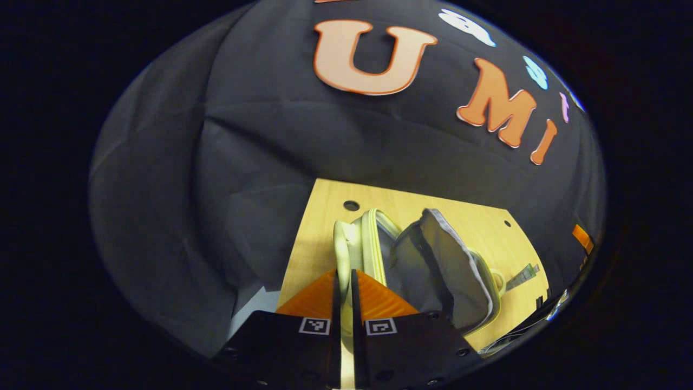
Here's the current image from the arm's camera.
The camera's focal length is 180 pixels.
| small pale yellow suitcase pixel | (373, 238) |
| distance camera to the spot at (303, 255) (inches) | 16 |
| pixel of the wooden table | (325, 216) |
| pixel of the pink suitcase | No pink suitcase in view |
| direct distance the spot at (410, 153)–the spot at (268, 136) (inches) | 19 |
